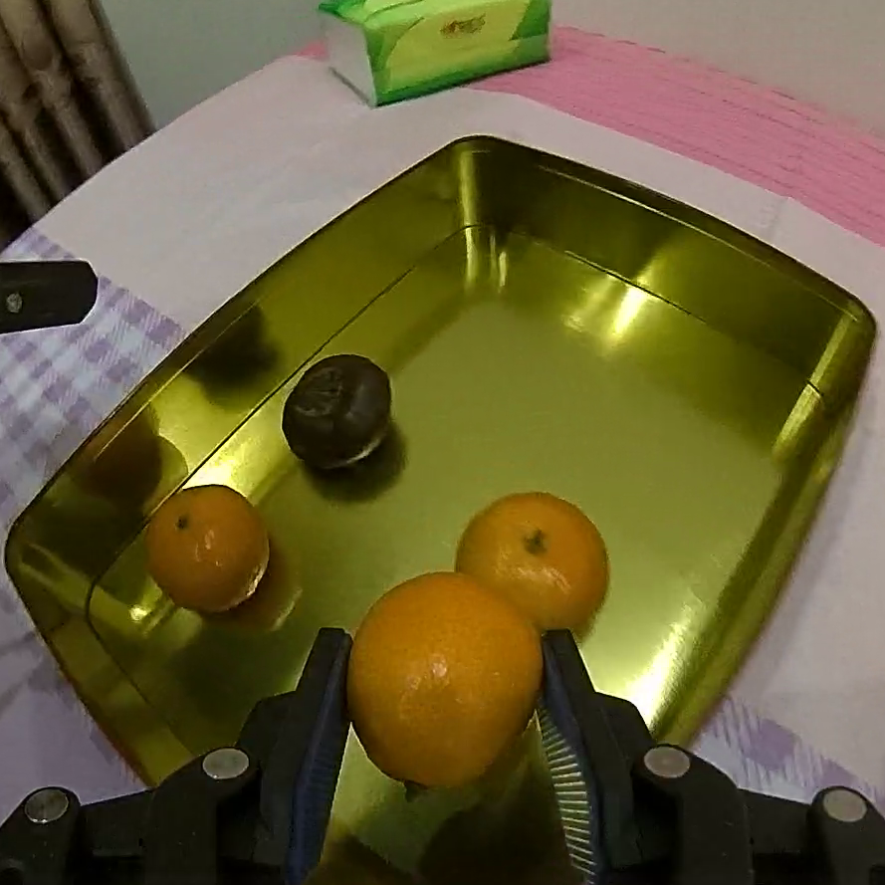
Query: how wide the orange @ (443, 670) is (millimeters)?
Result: Maybe 34 mm.
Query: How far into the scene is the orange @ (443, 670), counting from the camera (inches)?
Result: 3.9 in.
